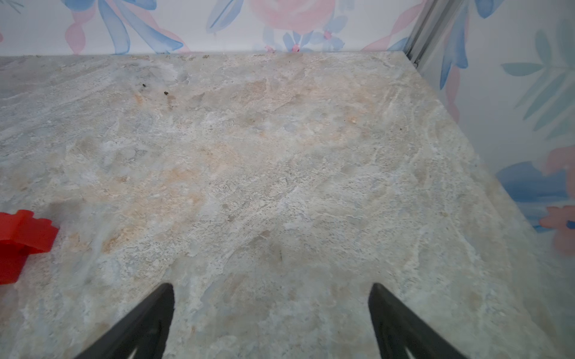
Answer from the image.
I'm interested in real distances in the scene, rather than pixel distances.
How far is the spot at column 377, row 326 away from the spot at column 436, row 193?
182 mm

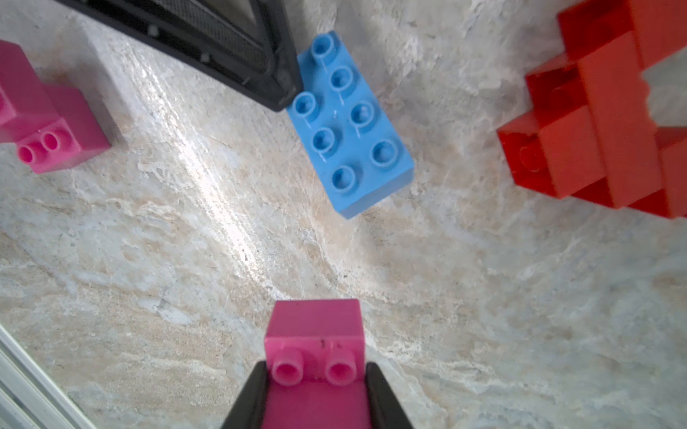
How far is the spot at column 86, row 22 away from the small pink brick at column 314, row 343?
178 mm

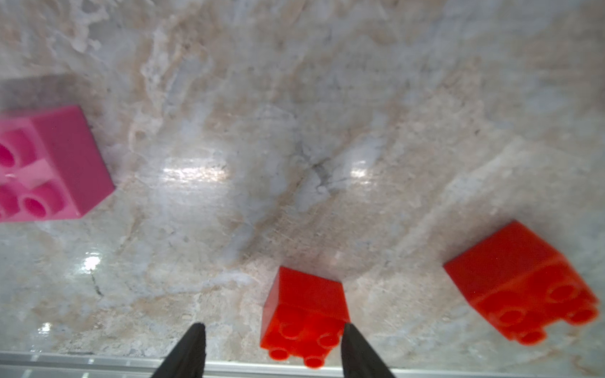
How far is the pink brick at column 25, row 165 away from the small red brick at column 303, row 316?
103 mm

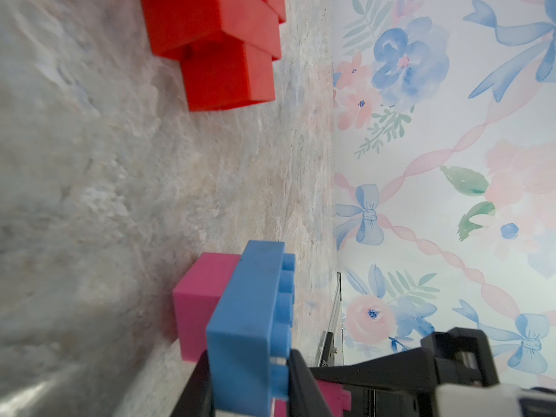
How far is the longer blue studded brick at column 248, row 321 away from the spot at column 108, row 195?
56 mm

